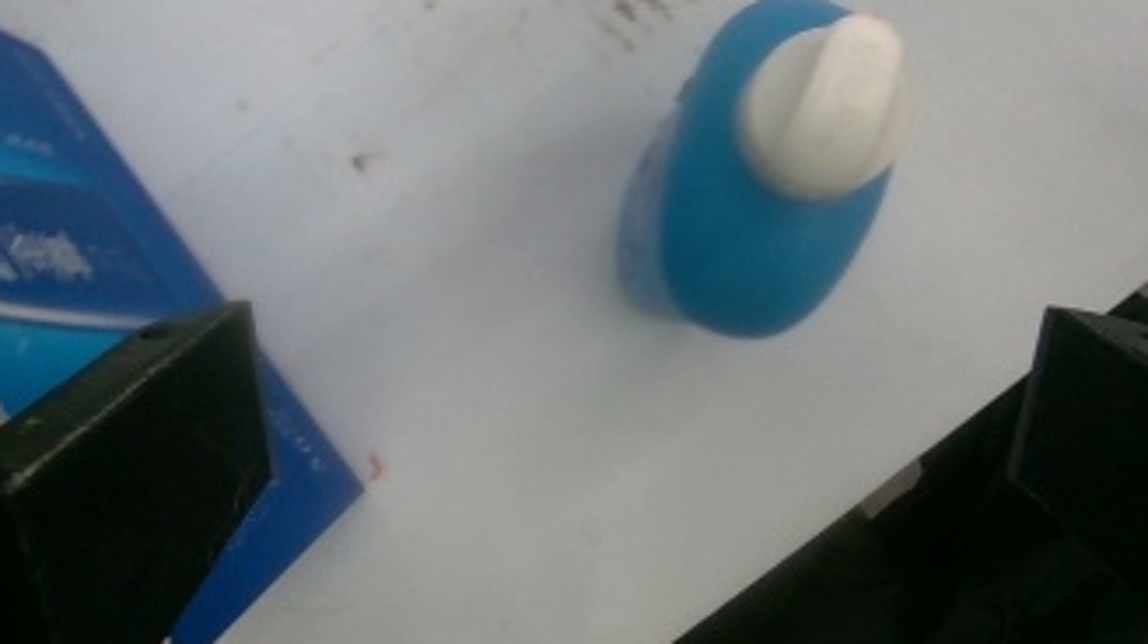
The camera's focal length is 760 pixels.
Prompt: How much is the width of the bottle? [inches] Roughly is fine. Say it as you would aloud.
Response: Two inches

